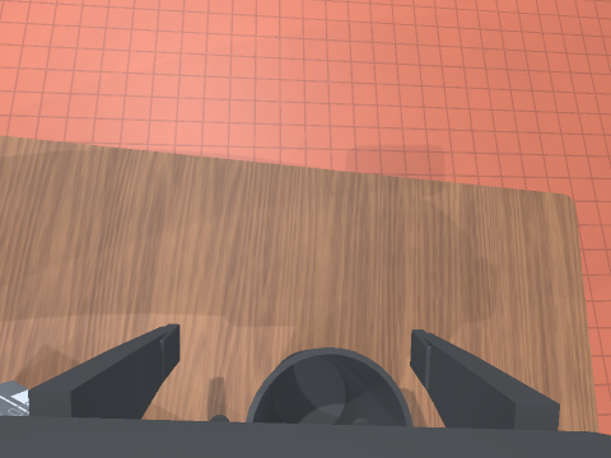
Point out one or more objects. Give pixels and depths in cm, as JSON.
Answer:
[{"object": "cup", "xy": [330, 391], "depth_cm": 22.3}]

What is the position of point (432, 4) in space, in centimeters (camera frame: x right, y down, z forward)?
(11.1, -19.9, 30.5)

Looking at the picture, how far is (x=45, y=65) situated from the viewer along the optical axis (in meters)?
0.25

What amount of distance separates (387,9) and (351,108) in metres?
0.10

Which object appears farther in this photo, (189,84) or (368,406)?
(189,84)

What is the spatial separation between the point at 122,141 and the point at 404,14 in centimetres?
25.7

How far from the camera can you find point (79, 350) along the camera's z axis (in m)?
0.21

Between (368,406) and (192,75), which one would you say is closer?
(368,406)

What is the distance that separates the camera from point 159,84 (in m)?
0.26

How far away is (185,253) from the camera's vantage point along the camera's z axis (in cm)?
23.4

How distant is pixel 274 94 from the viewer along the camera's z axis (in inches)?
10.58

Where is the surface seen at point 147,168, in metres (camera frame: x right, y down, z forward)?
(-0.115, -0.044, 0.243)

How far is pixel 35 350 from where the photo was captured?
0.691 ft

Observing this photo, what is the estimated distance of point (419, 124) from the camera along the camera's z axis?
27.8 cm

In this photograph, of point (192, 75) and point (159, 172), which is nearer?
point (159, 172)

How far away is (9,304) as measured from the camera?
0.21 m

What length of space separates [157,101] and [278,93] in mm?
93

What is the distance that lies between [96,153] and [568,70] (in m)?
0.40
